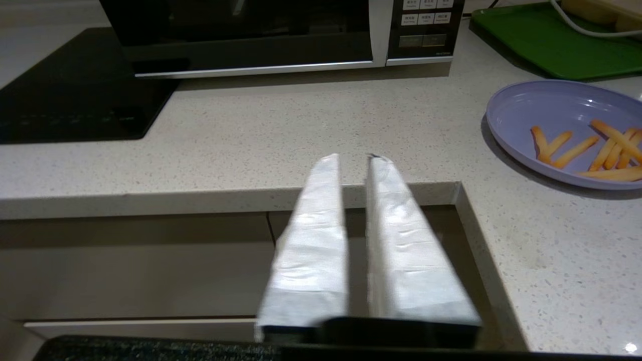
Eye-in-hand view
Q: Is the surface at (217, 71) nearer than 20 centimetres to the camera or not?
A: No
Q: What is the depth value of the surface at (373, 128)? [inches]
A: 15.9
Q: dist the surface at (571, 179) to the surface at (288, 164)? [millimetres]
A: 287
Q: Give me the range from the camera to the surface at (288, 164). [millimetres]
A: 369
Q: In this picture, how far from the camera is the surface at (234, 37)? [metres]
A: 0.458
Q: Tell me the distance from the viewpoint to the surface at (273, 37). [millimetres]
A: 458
